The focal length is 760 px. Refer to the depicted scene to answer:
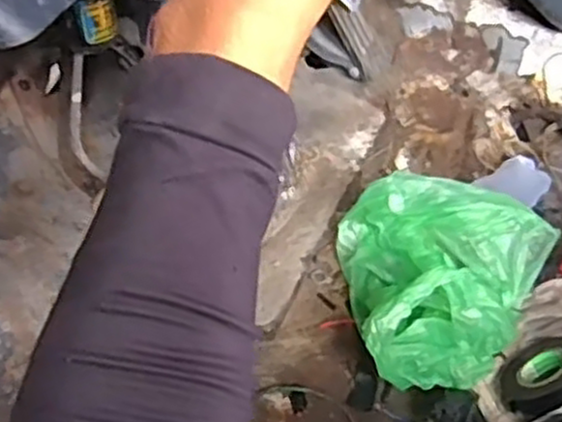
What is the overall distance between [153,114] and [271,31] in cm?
4.5

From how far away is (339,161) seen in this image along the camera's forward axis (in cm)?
69.5

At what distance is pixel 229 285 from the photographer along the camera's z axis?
0.808ft

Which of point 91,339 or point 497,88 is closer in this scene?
point 91,339

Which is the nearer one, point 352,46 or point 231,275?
point 231,275

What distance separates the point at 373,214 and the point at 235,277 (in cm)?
35.5

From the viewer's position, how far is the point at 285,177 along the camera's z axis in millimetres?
641

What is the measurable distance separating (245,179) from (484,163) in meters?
0.516

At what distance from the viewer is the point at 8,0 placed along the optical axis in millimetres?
252

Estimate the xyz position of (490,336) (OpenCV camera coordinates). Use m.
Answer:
(0.141, 0.084, 0.507)

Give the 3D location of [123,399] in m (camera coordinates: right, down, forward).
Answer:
(-0.047, 0.056, 0.226)

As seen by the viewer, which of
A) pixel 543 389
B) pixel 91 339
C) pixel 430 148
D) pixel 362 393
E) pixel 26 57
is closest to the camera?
pixel 91 339

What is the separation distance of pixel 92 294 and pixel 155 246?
0.025m

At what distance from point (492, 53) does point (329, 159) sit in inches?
9.33

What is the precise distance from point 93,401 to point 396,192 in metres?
0.388

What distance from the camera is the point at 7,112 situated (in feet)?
1.918

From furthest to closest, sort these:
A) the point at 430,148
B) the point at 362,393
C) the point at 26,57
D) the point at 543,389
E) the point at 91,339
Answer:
the point at 430,148, the point at 26,57, the point at 362,393, the point at 543,389, the point at 91,339

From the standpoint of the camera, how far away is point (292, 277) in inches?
24.03

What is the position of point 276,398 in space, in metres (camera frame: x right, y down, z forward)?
(-0.003, 0.135, 0.549)

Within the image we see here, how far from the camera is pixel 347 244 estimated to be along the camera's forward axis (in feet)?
2.013

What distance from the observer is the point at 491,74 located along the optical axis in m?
0.798

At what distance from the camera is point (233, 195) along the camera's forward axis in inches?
9.45

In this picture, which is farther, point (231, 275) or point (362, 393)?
point (362, 393)
